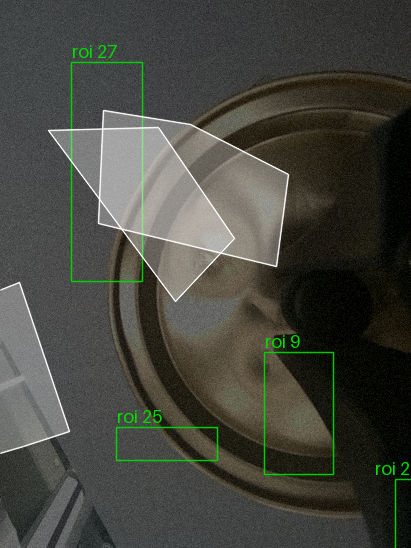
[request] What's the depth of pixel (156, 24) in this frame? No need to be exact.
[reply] Estimated at 370 millimetres.
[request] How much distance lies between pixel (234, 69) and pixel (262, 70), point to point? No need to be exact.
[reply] 34 millimetres or so.
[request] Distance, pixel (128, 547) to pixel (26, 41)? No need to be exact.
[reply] My estimate is 562 millimetres.
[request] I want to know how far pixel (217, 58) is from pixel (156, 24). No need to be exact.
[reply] It comes to 77 millimetres.
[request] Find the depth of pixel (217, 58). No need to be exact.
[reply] Roughly 377 millimetres.
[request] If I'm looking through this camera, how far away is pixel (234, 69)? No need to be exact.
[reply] Maybe 378 millimetres.
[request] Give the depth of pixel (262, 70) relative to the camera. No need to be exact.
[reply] Somewhere near 384 millimetres.
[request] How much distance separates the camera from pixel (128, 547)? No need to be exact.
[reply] Roughly 356 millimetres.
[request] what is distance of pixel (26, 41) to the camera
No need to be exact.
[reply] Estimated at 361 millimetres.
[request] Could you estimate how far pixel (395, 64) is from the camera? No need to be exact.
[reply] The camera is 415 millimetres from pixel (395, 64).
